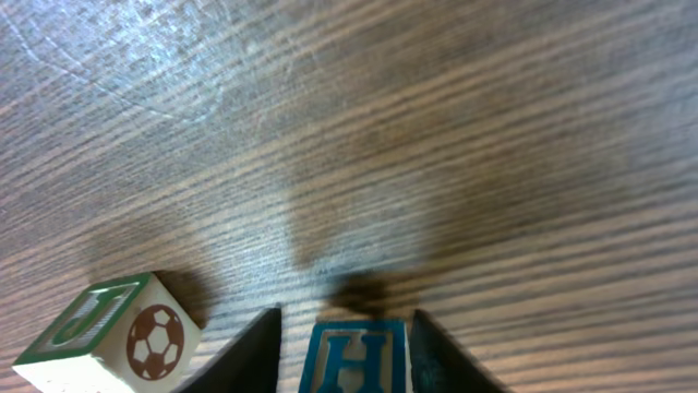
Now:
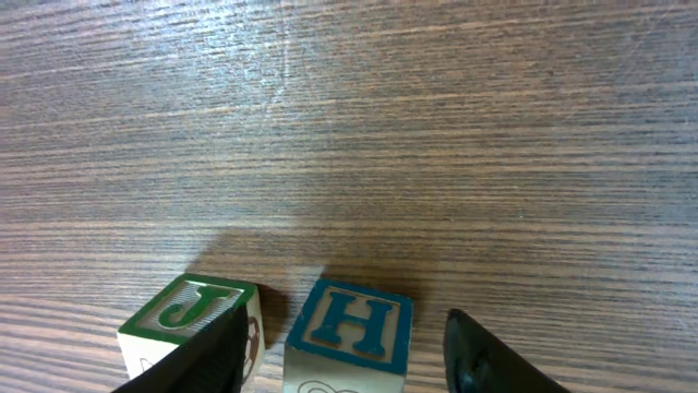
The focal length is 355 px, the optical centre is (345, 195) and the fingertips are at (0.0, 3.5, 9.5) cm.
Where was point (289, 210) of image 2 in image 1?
[131, 188]
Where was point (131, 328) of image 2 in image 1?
[29, 356]
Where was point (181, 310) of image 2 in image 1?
[76, 323]
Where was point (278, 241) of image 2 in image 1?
[143, 224]
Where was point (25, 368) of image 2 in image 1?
out of view
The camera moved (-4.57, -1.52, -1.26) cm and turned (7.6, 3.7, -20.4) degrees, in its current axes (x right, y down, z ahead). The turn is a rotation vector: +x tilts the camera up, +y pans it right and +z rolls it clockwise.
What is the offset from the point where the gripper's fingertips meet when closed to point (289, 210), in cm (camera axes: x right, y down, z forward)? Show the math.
In image 1: (131, 188)
Lens distortion: small
Without the rotation = (131, 188) rotated by (-7.6, -3.7, 20.4) degrees = (109, 154)
Shift in x = 109 − 289 = -180 px
Pixels from centre = 109 − 345 = -236 px
Depth = (focal length × move right − pixels from centre × move ahead) / shift = (355 × (-4.57) − (-236) × (-1.26)) / (-180) = (-1622.35 − 297.36) / (-180) = -1919.71 / (-180) = 10.7 cm
Right of the camera = (x − centre x) × depth / focal length = (289 − 345) × 10.7 / 355 = -1.7 cm
Down from the camera = (y − centre y) × depth / focal length = (210 − 195) × 10.7 / 355 = 0.5 cm
Offset = (right, down, depth) − fingertips = (-1.7, 0.5, 10.7) − (0.0, 3.5, 9.5) = (-1.7, -3.0, 1.2) cm
Would closing now pinch that exact spot? no
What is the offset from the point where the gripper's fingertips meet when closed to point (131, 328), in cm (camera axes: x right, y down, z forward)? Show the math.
In image 1: (29, 356)
Lens distortion: small
Without the rotation = (29, 356) rotated by (-7.6, -3.7, 20.4) degrees = (-84, 285)
Shift in x = -84 − 131 = -215 px
Pixels from centre = -84 − 345 = -429 px
Depth = (focal length × move right − pixels from centre × move ahead) / shift = (355 × (-4.57) − (-429) × (-1.26)) / (-215) = (-1622.35 − 540.54) / (-215) = -2162.89 / (-215) = 10.1 cm
Right of the camera = (x − centre x) × depth / focal length = (131 − 345) × 10.1 / 355 = -6.1 cm
Down from the camera = (y − centre y) × depth / focal length = (328 − 195) × 10.1 / 355 = 3.8 cm
Offset = (right, down, depth) − fingertips = (-6.1, 3.8, 10.1) − (0.0, 3.5, 9.5) = (-6.1, 0.3, 0.6) cm
Would closing now pinch that exact spot? no
